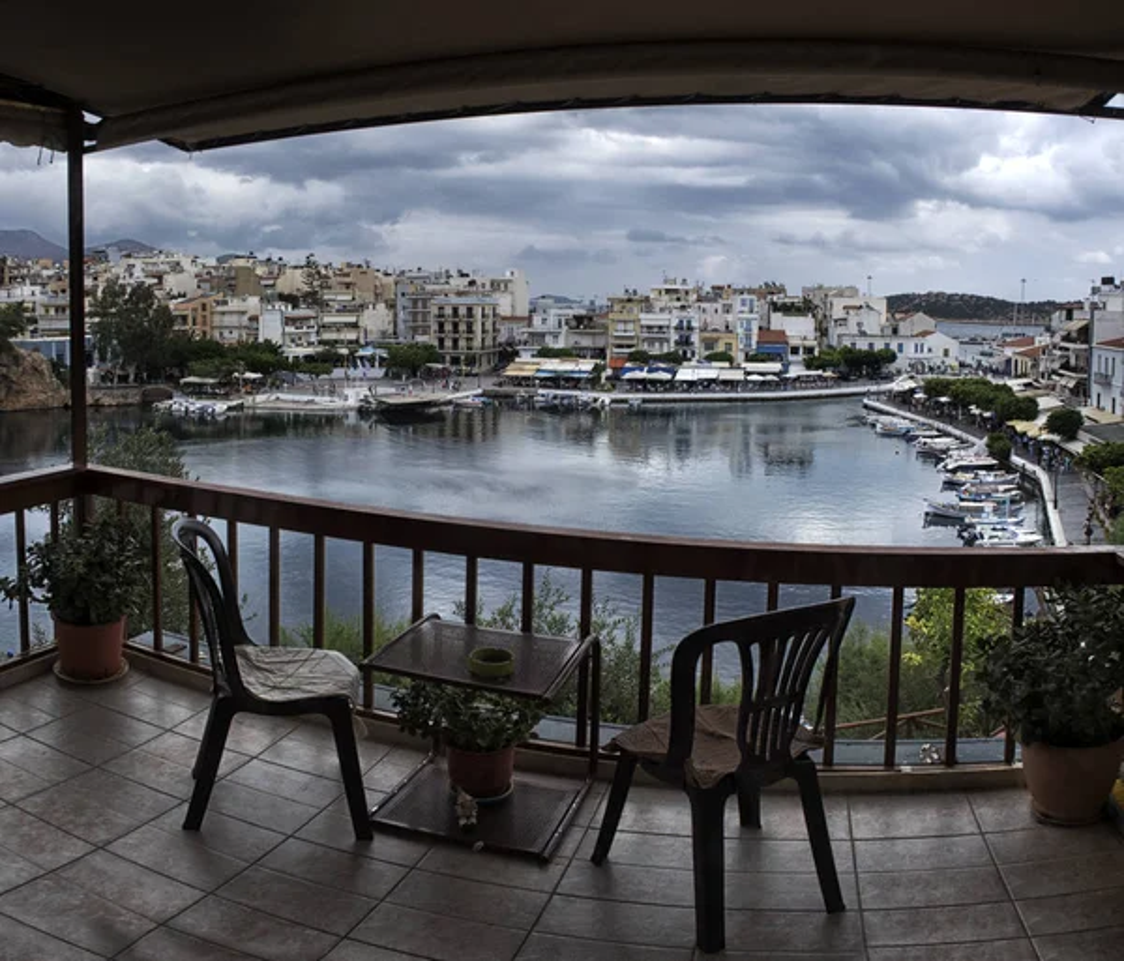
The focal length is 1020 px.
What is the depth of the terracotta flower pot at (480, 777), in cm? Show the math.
Endpoints: (448, 774), (513, 774)
True size: about 14.9 cm
Size in pixels = 513 - 448 = 65 px
Distance from the camera = focal length * true size / size in pixels = 1020 * 14.9 / 65 = 233.8 cm
